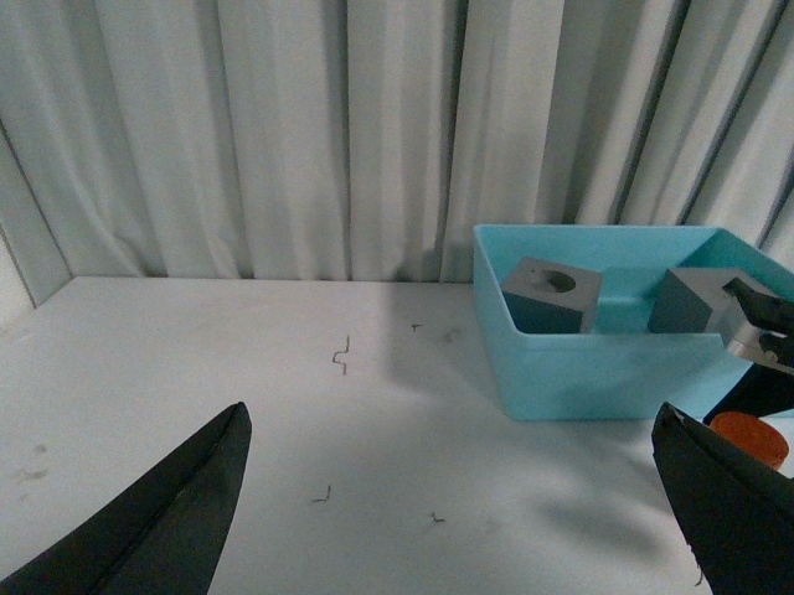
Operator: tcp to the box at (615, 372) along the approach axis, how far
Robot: 10.3 in
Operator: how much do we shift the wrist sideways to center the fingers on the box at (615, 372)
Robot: right: 7.1 in
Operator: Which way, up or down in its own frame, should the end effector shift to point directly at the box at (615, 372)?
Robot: down
